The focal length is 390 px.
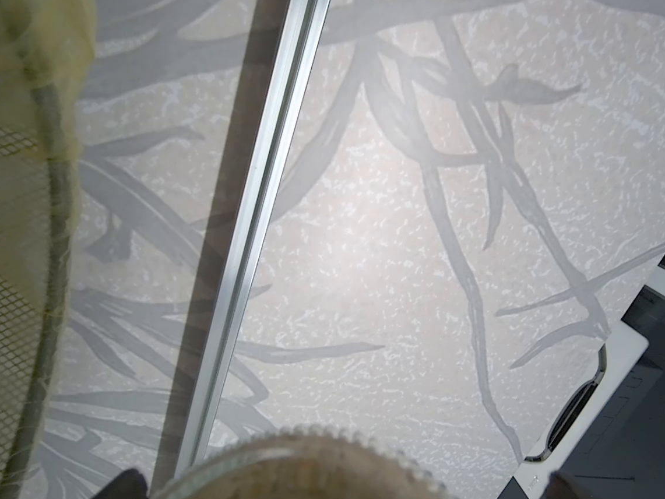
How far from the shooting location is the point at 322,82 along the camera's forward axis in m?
0.37

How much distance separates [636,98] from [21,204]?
552 mm

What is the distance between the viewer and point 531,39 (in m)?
0.38

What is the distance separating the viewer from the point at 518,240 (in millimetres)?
476

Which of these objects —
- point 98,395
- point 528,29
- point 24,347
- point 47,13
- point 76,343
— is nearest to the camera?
point 47,13

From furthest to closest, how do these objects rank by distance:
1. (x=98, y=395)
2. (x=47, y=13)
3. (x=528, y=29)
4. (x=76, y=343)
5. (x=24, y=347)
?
1. (x=98, y=395)
2. (x=76, y=343)
3. (x=528, y=29)
4. (x=24, y=347)
5. (x=47, y=13)

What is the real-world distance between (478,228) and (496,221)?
23 millimetres

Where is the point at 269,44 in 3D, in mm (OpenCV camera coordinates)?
(-53, -164, 347)

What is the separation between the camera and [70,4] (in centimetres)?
12.3

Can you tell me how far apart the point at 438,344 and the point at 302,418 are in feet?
0.69

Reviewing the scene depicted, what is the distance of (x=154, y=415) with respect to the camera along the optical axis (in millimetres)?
485

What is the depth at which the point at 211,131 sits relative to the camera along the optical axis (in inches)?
14.39

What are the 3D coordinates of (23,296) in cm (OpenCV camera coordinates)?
(-14.9, 2.2, 19.6)

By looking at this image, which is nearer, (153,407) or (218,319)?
(218,319)

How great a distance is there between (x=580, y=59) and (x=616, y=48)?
1.58 inches

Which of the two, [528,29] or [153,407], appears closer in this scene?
[528,29]

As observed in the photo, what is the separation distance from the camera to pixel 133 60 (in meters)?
0.33

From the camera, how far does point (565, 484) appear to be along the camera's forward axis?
0.08m

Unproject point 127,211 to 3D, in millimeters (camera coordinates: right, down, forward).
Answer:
(-192, -32, 381)

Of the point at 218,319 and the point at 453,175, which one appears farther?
the point at 453,175

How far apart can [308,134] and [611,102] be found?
0.34 meters

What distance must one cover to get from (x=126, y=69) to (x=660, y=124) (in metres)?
0.56

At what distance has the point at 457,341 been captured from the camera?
527 millimetres
